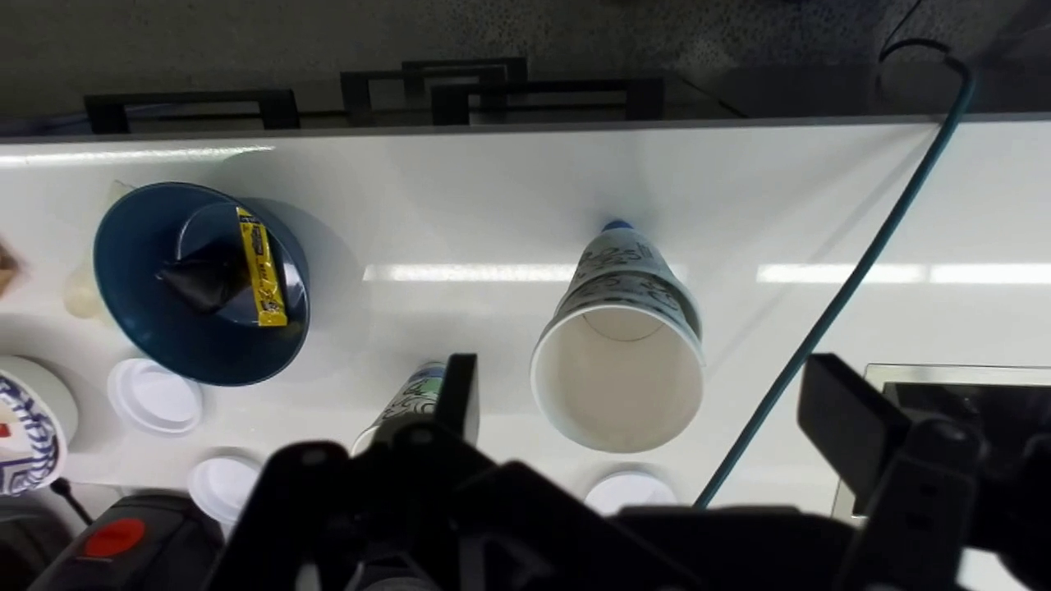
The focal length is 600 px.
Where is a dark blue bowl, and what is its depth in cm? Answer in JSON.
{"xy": [224, 351], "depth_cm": 53.3}
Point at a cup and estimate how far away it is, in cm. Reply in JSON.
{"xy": [614, 366], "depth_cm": 38.1}
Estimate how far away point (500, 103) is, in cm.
59.3
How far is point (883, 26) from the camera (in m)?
1.183
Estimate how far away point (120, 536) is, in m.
0.608
